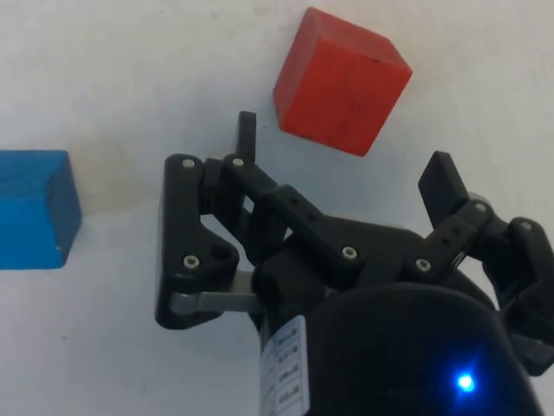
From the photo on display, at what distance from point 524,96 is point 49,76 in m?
0.272

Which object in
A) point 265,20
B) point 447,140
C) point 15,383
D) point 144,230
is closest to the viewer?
point 265,20

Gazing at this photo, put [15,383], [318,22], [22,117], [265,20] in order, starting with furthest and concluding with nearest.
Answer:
[15,383], [22,117], [265,20], [318,22]

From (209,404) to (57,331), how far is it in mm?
150

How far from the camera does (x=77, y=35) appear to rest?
0.277 metres

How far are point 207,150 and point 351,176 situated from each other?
0.094m

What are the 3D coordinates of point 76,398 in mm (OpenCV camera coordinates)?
(-172, 154, 451)

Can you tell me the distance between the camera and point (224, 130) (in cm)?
31.4

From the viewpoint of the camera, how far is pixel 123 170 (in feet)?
1.066

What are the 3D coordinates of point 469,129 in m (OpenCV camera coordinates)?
(0.118, -0.054, 0.328)

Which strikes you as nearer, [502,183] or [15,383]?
[502,183]

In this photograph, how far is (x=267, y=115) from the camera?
0.311 meters

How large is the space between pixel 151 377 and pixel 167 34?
287mm

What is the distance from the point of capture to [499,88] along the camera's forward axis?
1.028 ft

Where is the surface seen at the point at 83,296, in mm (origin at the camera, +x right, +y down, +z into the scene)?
(-141, 58, 384)

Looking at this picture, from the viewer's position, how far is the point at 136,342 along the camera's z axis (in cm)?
41.7

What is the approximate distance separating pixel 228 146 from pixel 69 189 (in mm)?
98

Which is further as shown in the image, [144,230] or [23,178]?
[144,230]

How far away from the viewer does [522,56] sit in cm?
30.3

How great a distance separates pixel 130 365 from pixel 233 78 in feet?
0.850

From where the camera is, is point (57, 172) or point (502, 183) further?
point (502, 183)

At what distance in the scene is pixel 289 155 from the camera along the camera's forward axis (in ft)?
1.076

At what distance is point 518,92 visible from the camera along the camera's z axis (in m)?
0.316
